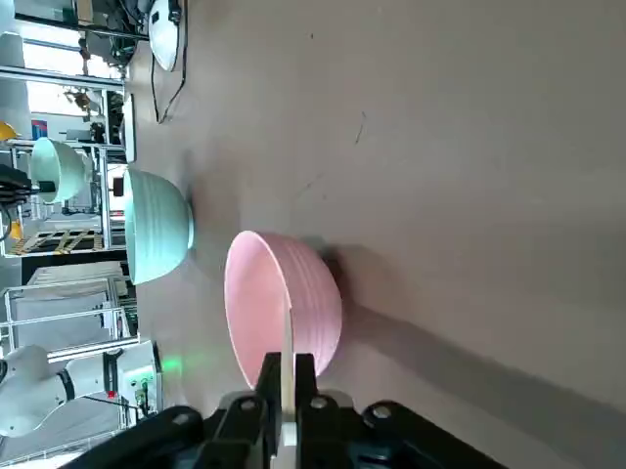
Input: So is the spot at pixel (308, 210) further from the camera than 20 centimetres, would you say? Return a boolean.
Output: True
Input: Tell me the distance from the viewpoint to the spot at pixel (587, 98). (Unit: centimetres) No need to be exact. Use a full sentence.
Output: The spot at pixel (587, 98) sits 13 centimetres from the camera.
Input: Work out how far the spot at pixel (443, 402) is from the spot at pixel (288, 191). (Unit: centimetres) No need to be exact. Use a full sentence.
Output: The Euclidean distance from the spot at pixel (443, 402) to the spot at pixel (288, 191) measures 21 centimetres.
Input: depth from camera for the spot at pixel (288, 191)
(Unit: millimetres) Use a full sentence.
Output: In camera coordinates, the spot at pixel (288, 191) has a depth of 335 millimetres.
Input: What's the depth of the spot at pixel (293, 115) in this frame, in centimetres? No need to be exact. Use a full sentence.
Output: The spot at pixel (293, 115) lies at roughly 32 centimetres from the camera.
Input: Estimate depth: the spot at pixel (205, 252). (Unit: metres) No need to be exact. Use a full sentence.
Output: Looking through the camera, the spot at pixel (205, 252) is about 0.59 metres away.
